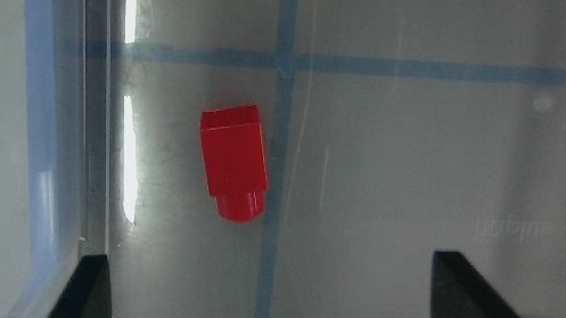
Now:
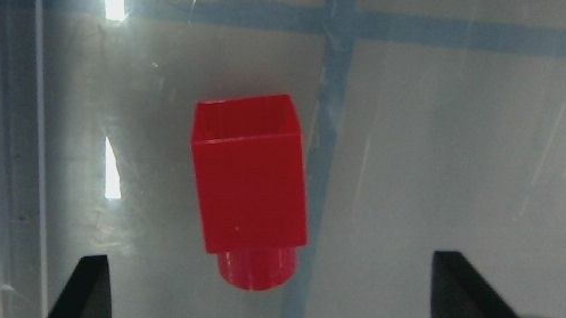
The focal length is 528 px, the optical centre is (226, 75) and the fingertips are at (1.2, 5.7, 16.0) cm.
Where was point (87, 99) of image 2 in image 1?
[135, 112]
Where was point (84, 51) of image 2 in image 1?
[135, 83]
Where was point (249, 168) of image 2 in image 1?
[232, 143]
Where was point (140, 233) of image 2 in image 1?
[169, 196]
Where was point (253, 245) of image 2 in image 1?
[236, 190]
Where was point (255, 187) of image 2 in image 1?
[236, 155]
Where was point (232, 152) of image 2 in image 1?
[223, 135]
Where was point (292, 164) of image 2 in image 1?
[256, 141]
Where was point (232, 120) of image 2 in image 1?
[223, 119]
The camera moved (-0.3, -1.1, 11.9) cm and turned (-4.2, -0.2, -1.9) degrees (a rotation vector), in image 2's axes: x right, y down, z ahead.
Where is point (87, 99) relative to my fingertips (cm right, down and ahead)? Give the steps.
Match in image 1: (135, 112)
Lens distortion: small
With the camera's turn undone = (135, 112) rotated by (4.2, 0.2, 1.9) degrees = (137, 70)
Shift in x = 137 - 87 = 50 px
Pixels from centre = 137 - 226 = -89 px
Depth = (focal length · move right - pixels from centre · move ahead) / shift = (528 · (-0.3) - (-89) · 11.9) / 50 = (-158.4 - (-1059.1)) / 50 = 900.7 / 50 = 18.0 cm
Right of the camera = (x - centre x) · depth / focal length = (87 - 226) · 18.0 / 528 = -4.7 cm
Down from the camera = (y - centre y) · depth / focal length = (99 - 75) · 18.0 / 528 = 0.8 cm
Offset = (right, down, depth) - fingertips = (-4.7, 0.8, 18.0) - (1.2, 5.7, 16.0) = (-5.9, -4.9, 2.0) cm
Between the fingers? no
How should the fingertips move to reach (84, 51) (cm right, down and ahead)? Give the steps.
Match in image 1: (135, 83)
Lens distortion: small
With the camera's turn undone = (135, 83) rotated by (4.2, 0.2, 1.9) degrees = (137, 41)
Shift in x = 137 - 84 = 53 px
Pixels from centre = 137 - 226 = -89 px
Depth = (focal length · move right - pixels from centre · move ahead) / shift = (528 · (-0.3) - (-89) · 11.9) / 53 = (-158.4 - (-1059.1)) / 53 = 900.7 / 53 = 17.0 cm
Right of the camera = (x - centre x) · depth / focal length = (84 - 226) · 17.0 / 528 = -4.6 cm
Down from the camera = (y - centre y) · depth / focal length = (51 - 75) · 17.0 / 528 = -0.8 cm
Offset = (right, down, depth) - fingertips = (-4.6, -0.8, 17.0) - (1.2, 5.7, 16.0) = (-5.8, -6.5, 1.0) cm
Between the fingers? no
